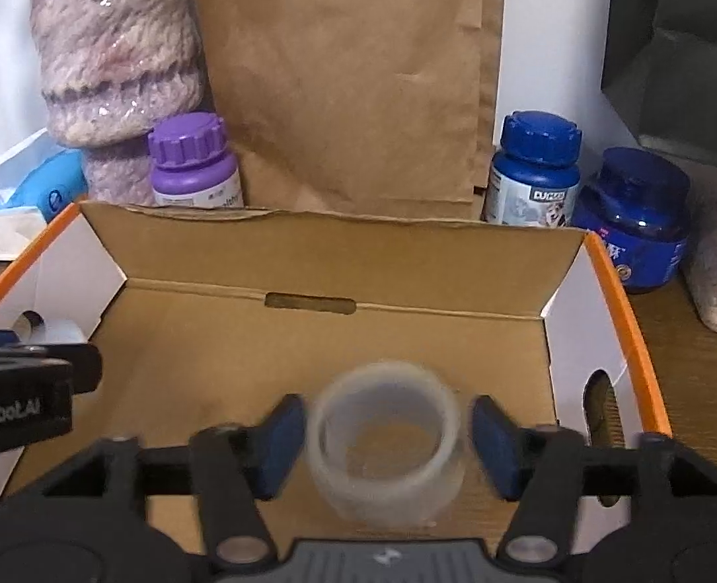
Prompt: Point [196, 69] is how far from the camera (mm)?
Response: 328 mm.

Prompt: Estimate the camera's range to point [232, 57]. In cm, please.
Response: 30.5 cm.

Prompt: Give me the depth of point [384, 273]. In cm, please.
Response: 28.6 cm.

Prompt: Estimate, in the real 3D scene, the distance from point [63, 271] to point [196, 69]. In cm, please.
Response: 17.6 cm.

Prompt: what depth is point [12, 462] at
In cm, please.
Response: 20.8 cm.

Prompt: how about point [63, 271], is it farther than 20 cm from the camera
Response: Yes.

